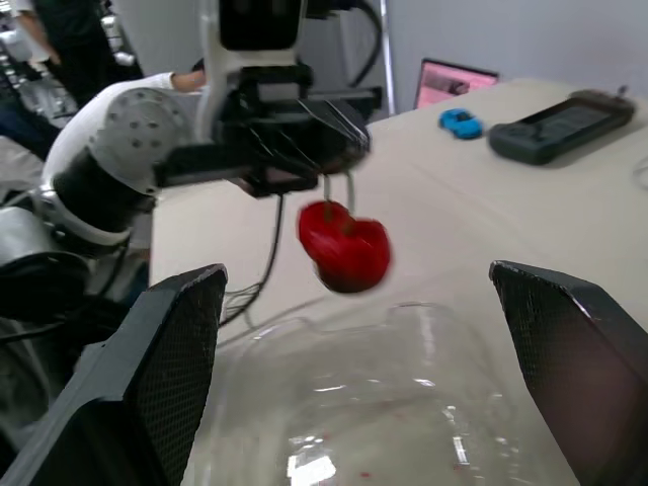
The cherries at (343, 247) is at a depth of 14 cm.
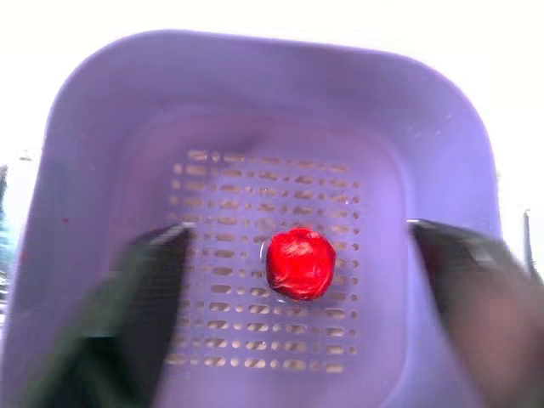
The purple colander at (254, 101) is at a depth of 15 cm.
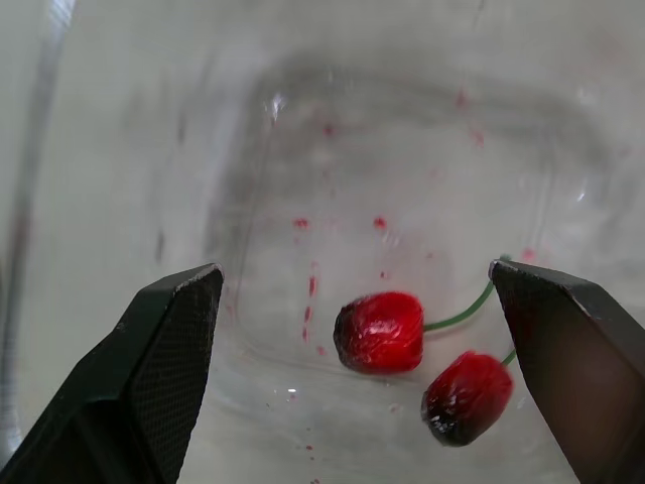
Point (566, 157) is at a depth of 13 cm.
